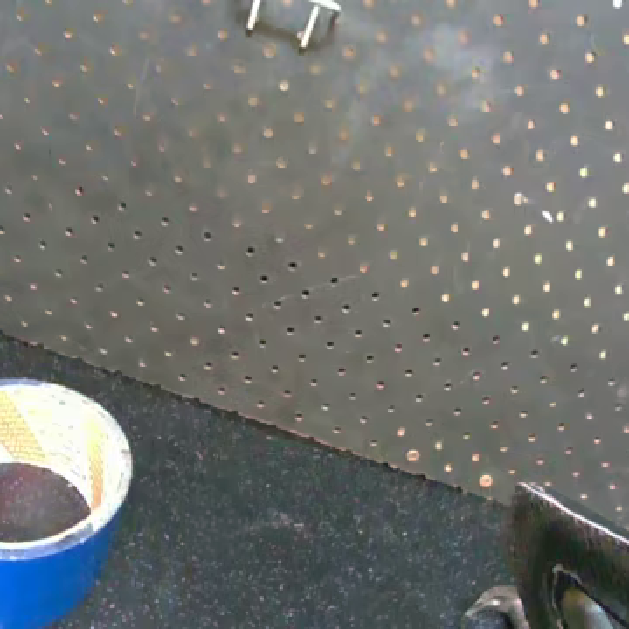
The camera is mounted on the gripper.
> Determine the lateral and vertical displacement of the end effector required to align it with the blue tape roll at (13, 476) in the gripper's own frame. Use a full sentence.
Aligning the claw with the blue tape roll at (13, 476) in the tool frame takes 11.4 centimeters to the left and 12.2 centimeters down.
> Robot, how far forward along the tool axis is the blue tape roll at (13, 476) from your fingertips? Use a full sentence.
Along where the gripper points, the separation between its tips and the blue tape roll at (13, 476) is 13.0 centimeters.
